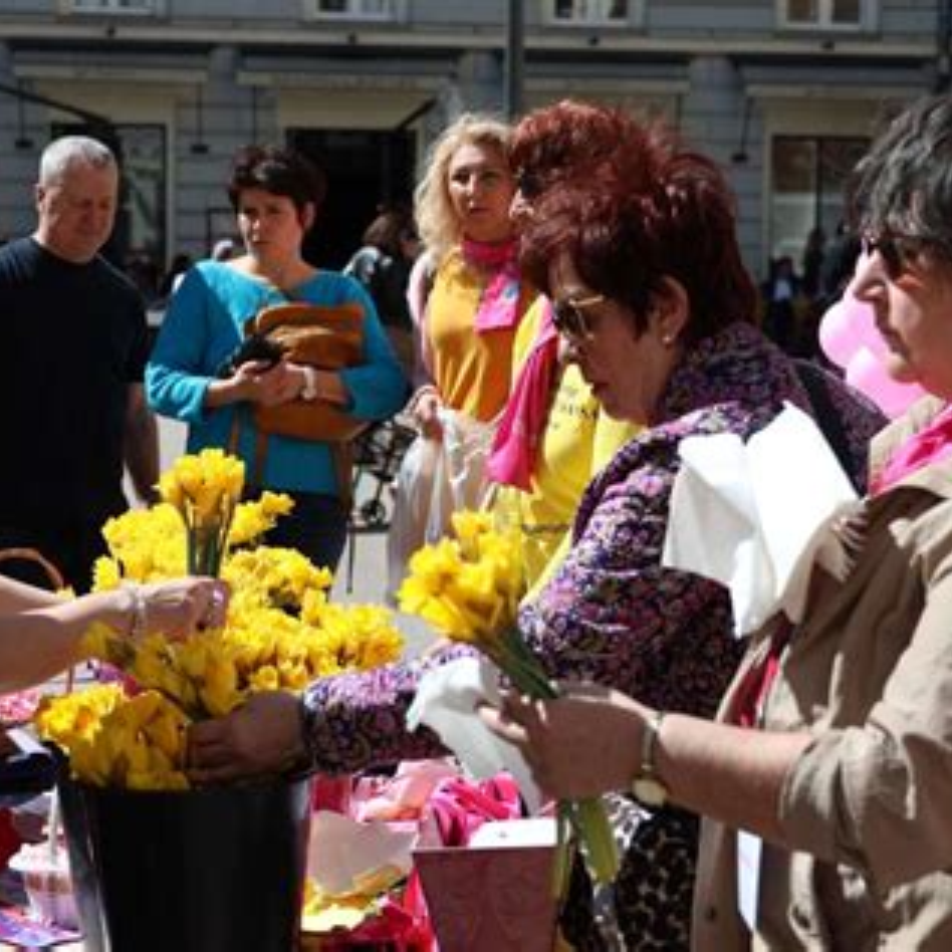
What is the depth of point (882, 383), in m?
4.262
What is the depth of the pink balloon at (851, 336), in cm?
452.3
